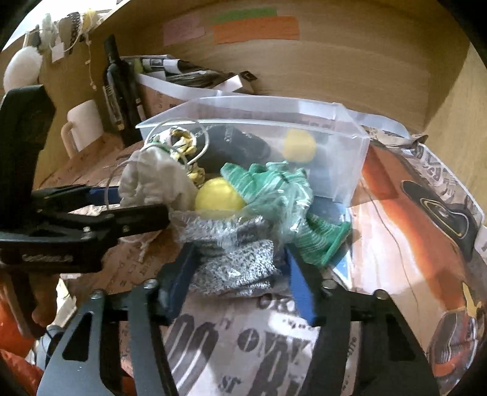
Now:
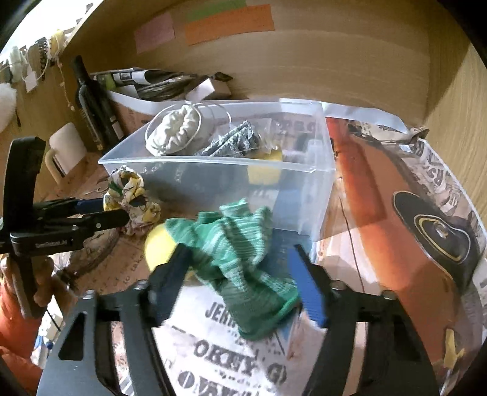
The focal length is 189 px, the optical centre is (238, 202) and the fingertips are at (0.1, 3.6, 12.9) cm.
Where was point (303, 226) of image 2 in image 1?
[338, 191]
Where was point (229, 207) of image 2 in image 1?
[275, 163]
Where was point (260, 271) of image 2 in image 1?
[311, 214]
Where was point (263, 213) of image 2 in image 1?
[303, 172]
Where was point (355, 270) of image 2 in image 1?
[384, 228]
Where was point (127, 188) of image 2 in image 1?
[178, 145]
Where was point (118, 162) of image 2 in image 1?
[161, 126]
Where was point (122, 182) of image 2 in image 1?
[171, 141]
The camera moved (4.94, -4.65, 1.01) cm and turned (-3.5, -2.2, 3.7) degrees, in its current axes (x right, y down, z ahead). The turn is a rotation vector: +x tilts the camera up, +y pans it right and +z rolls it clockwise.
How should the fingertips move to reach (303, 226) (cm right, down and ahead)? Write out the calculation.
Same point in image 1: (338, 191)
Lens distortion: large, but it mostly cancels out here
Corrected for the turn = (338, 191) rotated by (3.5, 2.2, -3.7) degrees = (347, 172)
Parallax in y = 172 - 226 = -54 px
Pixels from centre = 172 - 202 = -30 px
Depth = (focal length * move down - pixels from centre * move ahead) / parallax = (189 * (-4.65) - (-30) * 1.01) / (-54) = (-878.85 - (-30.3)) / (-54) = -848.55 / (-54) = 15.7 cm
Right of the camera ≈ 5.7 cm
Down from the camera ≈ 2.1 cm
Offset = (right, down, depth) - fingertips = (5.7, 2.1, 15.7) - (0.1, 3.6, 12.9) = (5.6, -1.5, 2.8) cm
Between the fingers? no
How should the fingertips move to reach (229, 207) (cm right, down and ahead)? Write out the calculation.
Same point in image 1: (275, 163)
Lens distortion: small
Corrected for the turn = (275, 163) rotated by (3.5, 2.2, -3.7) degrees = (280, 148)
Parallax in y = 148 - 207 = -59 px
Pixels from centre = 148 - 202 = -54 px
Depth = (focal length * move down - pixels from centre * move ahead) / parallax = (189 * (-4.65) - (-54) * 1.01) / (-59) = (-878.85 - (-54.54)) / (-59) = -824.31 / (-59) = 14.0 cm
Right of the camera = (x - centre x) * depth / focal length = (229 - 238) * 14.0 / 189 = -0.7 cm
Down from the camera = (y - centre y) * depth / focal length = (207 - 202) * 14.0 / 189 = 0.4 cm
Offset = (right, down, depth) - fingertips = (-0.7, 0.4, 14.0) - (0.1, 3.6, 12.9) = (-0.8, -3.2, 1.1) cm
Between the fingers? no
